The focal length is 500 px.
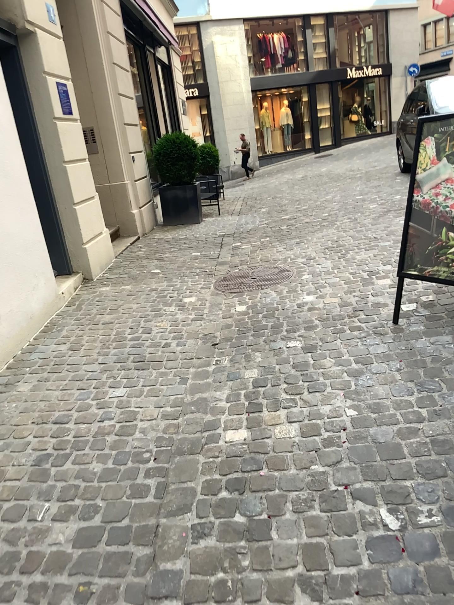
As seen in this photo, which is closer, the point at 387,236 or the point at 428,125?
the point at 428,125

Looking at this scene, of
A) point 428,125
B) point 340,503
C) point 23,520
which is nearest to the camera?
point 340,503

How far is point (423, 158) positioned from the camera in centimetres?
272

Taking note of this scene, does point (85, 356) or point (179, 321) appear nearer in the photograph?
point (85, 356)

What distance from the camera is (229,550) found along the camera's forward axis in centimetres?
169

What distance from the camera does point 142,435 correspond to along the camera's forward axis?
2.33m

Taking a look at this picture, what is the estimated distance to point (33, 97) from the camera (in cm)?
418

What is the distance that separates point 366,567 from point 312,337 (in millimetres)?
1525

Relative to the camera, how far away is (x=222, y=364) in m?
2.86

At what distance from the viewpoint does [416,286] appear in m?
3.37

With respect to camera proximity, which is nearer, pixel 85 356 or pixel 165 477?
pixel 165 477

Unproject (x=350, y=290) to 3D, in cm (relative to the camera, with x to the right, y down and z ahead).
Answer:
(88, -4, 355)

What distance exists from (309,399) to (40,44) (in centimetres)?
381

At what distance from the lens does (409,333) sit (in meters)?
2.76

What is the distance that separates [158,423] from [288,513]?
0.84m

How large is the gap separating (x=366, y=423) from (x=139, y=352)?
1549 millimetres

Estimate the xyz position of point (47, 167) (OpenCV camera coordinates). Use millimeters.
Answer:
(-1560, -1119, 4391)

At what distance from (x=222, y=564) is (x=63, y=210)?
371 centimetres

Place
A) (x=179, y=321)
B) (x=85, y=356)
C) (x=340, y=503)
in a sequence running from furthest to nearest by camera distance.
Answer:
(x=179, y=321)
(x=85, y=356)
(x=340, y=503)

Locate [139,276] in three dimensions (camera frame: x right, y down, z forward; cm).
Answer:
(-81, -18, 472)

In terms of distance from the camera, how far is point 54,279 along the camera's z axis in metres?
4.37

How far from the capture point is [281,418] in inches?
89.3

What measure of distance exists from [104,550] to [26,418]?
103 centimetres
